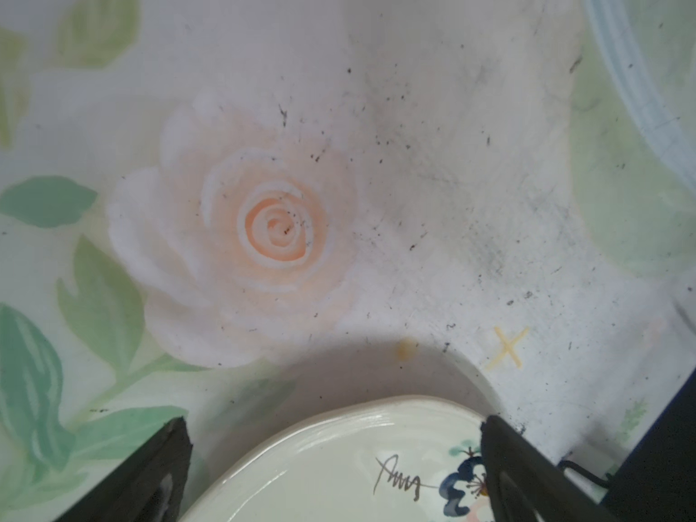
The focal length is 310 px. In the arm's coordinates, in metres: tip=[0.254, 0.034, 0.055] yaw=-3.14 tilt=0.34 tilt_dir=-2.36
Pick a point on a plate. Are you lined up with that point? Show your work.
Plate: pixel (373, 473)
Going straight down, the gripper lands at: (309, 360)
Error right in the picture: about 0.032 m
Error up in the picture: about -0.064 m
Picture right, in the arm's axes = (cos(yaw), sin(yaw)) = (cos(-3.14), sin(-3.14)) = (-1.000, -0.002)
Picture up, in the arm's axes = (-sin(yaw), cos(yaw)) = (0.002, -1.000)
Move = error right * picture right + error up * picture up = 0.032 * (-1.000, -0.002) + (-0.064) * (0.002, -1.000) = (-0.032, 0.064) m
Goal = tip + move = (0.254, 0.034) + (-0.032, 0.064) = (0.222, 0.098) m
Distance to move = sqrt((-0.032)^2 + 0.064^2) = 0.072 m
Lined up (within 0.02 m)? 0.072 >= 0.02, so no
